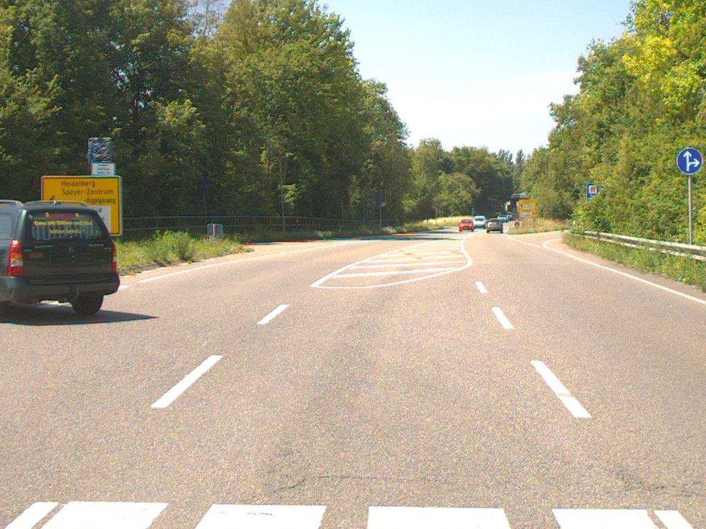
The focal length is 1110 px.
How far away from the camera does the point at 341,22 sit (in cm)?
7339

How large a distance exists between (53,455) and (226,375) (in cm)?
321

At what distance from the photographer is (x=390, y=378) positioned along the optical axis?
986 centimetres

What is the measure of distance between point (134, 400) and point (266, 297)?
9.70 metres

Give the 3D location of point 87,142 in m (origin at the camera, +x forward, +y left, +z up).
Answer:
(49.11, 11.60, 5.13)

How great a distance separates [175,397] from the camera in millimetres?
8790

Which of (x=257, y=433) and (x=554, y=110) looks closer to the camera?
(x=257, y=433)

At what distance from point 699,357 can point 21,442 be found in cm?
696

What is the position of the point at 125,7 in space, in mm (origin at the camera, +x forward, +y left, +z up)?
(52648, 10771, 11591)

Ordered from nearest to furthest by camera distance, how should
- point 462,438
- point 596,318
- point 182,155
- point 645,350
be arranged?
point 462,438 < point 645,350 < point 596,318 < point 182,155

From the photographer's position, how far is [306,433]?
7.61 metres

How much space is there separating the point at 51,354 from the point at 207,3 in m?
56.6

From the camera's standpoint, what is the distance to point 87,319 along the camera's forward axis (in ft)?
48.7

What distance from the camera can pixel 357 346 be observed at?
11974 millimetres

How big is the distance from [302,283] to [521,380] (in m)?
12.3

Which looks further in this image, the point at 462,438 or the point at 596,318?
the point at 596,318

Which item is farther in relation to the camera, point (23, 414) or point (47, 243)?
point (47, 243)

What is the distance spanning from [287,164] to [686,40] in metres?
47.4

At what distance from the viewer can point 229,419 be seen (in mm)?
7887

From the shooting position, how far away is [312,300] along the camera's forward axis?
17805 mm

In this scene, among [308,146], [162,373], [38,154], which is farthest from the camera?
[308,146]

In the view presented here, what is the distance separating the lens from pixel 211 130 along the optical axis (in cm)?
5884

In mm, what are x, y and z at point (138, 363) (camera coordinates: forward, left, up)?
(10757, 2036, -893)
